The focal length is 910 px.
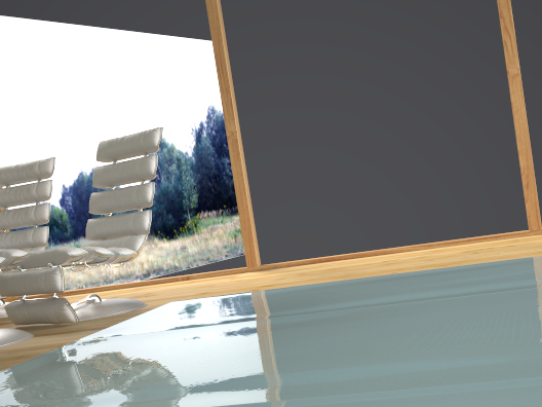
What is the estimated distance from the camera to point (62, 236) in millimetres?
6607

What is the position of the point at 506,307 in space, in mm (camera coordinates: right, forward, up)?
(801, 3059, -354)

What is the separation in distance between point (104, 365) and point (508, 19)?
143 inches

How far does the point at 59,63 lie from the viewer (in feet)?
21.5

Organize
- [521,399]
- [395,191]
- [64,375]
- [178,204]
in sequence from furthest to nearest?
[178,204]
[395,191]
[64,375]
[521,399]

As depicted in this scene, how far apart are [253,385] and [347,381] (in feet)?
0.92

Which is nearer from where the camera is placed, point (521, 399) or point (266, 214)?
point (521, 399)

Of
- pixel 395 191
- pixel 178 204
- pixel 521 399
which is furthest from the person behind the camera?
pixel 178 204

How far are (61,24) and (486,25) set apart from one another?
9.66ft

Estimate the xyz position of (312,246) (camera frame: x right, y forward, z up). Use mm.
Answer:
(280, 6089, -286)

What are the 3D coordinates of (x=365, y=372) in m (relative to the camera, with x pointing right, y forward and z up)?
(0.25, 2.37, -0.44)

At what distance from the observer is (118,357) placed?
3.31 meters

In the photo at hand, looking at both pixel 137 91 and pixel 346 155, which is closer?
pixel 346 155

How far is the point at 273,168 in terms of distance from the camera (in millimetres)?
6136

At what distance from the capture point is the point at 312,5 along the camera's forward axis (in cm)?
600

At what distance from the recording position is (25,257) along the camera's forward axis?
14.3 ft

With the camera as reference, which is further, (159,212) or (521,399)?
(159,212)

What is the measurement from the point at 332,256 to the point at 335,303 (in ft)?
7.22

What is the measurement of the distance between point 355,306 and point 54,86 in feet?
12.0

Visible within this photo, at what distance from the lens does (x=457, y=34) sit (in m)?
5.75

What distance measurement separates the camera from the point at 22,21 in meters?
6.60

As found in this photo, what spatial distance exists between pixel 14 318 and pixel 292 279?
1545mm

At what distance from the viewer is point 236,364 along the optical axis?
279 cm
